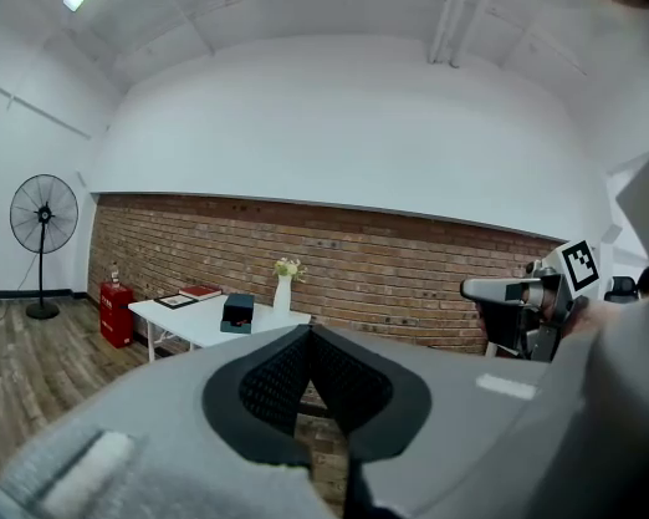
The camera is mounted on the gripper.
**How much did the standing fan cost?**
Can't tell from the photo.

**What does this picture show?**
A wide-angle view past a dark gripper over a pale work surface, with a white table holding a vase of flowers, a red cabinet-like box and a black standing fan in front of a brick and white wall.

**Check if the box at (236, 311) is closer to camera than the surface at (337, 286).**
yes

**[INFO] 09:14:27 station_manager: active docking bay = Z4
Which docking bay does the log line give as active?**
Z4

